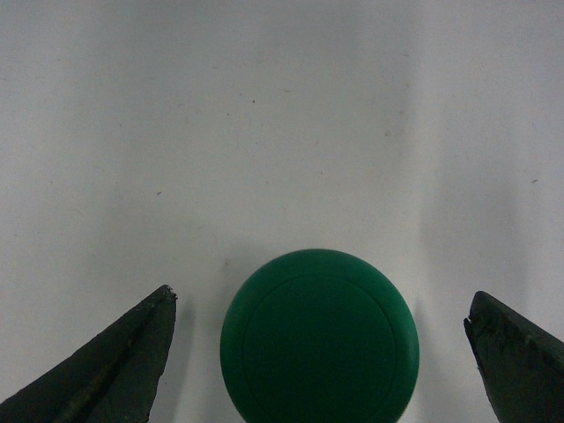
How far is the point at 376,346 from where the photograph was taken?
3.00 inches

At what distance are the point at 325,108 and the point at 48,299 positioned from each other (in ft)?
0.479

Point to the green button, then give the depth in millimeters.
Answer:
(319,338), 77 millimeters

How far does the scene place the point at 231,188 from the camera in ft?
0.510

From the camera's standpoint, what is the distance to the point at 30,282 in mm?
149

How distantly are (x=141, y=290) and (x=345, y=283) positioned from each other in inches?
4.00

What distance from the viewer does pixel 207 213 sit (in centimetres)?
15.3

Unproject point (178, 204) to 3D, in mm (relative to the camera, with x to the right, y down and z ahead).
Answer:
(-48, -7, 154)

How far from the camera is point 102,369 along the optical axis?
68 mm

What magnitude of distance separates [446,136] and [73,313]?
0.178 metres

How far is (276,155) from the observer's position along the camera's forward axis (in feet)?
0.521

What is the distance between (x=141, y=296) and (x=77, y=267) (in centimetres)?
3.1

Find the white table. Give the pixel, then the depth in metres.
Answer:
[282, 115], 0.163 metres

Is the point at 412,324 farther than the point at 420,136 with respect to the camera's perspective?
No

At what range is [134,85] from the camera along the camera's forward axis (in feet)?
0.556

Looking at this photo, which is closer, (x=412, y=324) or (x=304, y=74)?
(x=412, y=324)

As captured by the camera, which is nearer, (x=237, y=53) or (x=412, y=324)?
(x=412, y=324)

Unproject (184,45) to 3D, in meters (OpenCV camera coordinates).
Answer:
(-0.052, -0.086, 0.174)

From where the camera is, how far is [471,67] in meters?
0.169
